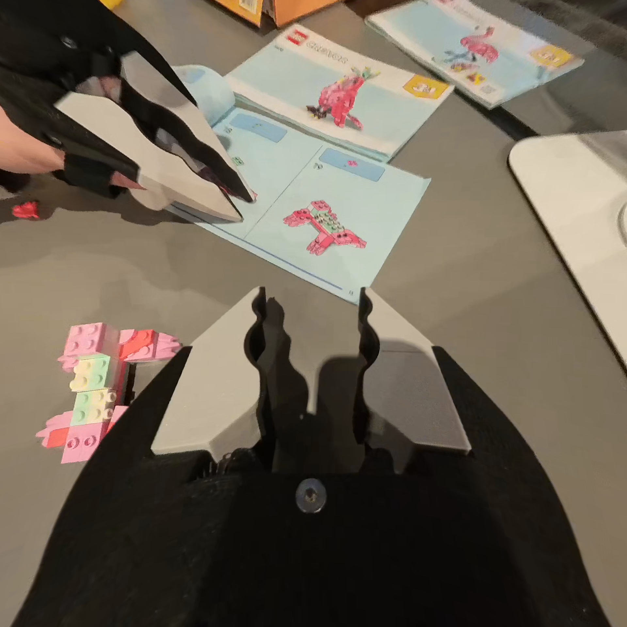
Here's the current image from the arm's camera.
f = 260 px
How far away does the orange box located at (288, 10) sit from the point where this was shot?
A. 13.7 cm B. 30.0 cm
B
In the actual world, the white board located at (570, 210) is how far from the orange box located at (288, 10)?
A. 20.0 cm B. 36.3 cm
B
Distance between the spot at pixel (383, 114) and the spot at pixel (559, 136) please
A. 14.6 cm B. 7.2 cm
A
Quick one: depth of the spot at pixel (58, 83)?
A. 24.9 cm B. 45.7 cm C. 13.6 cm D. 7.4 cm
C
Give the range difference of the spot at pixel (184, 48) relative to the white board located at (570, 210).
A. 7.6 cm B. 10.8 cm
B
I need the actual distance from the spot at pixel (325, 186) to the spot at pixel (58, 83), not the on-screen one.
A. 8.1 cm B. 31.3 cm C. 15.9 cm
C
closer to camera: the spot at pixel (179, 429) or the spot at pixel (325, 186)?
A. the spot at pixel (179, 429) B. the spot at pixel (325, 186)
A
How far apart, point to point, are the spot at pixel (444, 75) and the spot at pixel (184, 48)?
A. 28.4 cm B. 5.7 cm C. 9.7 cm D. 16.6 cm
A
